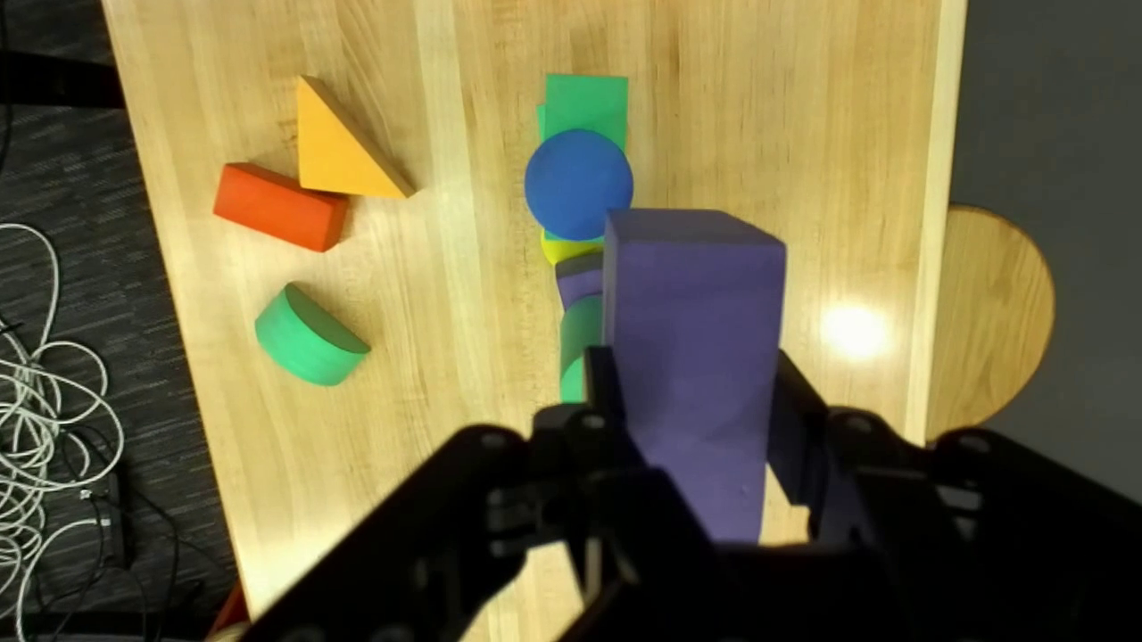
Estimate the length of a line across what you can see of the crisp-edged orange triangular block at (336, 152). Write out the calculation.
Actual size ≈ 5.6 cm
Opposite edges: (300, 185), (361, 130)
Apparent size = √((361 − 300)² + (185 − 130)²) = 82 px
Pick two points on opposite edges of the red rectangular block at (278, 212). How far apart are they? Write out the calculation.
Actual size ≈ 4.3 cm
Opposite edges: (270, 236), (290, 177)
Apparent size = √((290 − 270)² + (236 − 177)²) = 62 px
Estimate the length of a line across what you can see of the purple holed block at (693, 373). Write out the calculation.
Actual size ≈ 3.8 cm
Opposite edges: (616, 368), (774, 380)
Apparent size = √((774 − 616)² + (380 − 368)²) = 158 px
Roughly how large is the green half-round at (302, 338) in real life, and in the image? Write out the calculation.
Actual size ≈ 7.7 cm
Opposite edges: (265, 307), (347, 375)
Apparent size = √((347 − 265)² + (375 − 307)²) = 107 px
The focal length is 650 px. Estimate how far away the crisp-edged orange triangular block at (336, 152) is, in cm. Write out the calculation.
Distance = focal length × actual size ÷ apparent size = 650 × 5.6 ÷ 82 = 44.4 cm
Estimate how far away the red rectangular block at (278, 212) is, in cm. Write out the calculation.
Distance = focal length × actual size ÷ apparent size = 650 × 4.3 ÷ 62 = 45.1 cm
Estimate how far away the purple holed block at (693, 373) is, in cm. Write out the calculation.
Distance = focal length × actual size ÷ apparent size = 650 × 3.8 ÷ 158 = 15.6 cm
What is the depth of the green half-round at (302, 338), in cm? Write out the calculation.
Distance = focal length × actual size ÷ apparent size = 650 × 7.7 ÷ 107 = 46.8 cm
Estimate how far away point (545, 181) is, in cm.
22.7
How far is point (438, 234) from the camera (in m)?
0.496
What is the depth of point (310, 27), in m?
0.453
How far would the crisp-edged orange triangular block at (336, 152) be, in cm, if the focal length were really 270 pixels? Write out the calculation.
Distance = focal length × actual size ÷ apparent size = 270 × 5.6 ÷ 82 = 18.4 cm
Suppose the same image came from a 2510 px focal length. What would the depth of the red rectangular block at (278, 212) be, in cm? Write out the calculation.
Distance = focal length × actual size ÷ apparent size = 2510 × 4.3 ÷ 62 = 174.1 cm
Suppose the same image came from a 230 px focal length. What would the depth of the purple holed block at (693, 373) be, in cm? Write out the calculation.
Distance = focal length × actual size ÷ apparent size = 230 × 3.8 ÷ 158 = 5.5 cm
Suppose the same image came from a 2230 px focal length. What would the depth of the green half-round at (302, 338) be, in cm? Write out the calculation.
Distance = focal length × actual size ÷ apparent size = 2230 × 7.7 ÷ 107 = 160.5 cm
